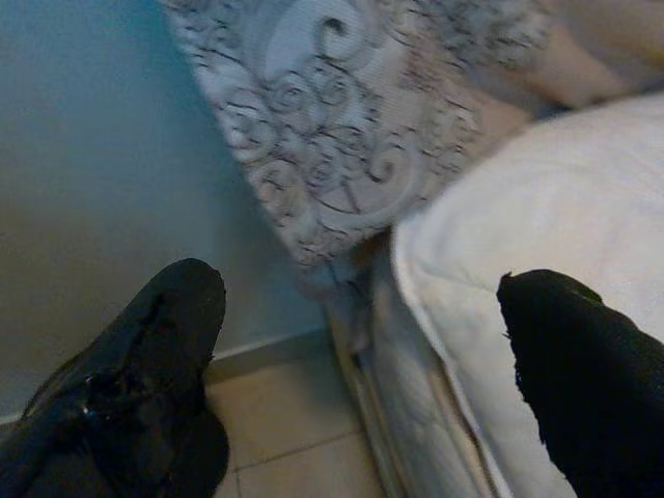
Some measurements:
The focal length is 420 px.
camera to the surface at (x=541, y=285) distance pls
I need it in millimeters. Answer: about 89 millimetres
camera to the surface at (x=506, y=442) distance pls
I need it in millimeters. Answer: about 223 millimetres
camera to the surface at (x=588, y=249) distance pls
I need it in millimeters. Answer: about 248 millimetres
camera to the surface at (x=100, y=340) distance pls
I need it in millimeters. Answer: about 67 millimetres
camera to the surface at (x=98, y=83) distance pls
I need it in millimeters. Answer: about 409 millimetres
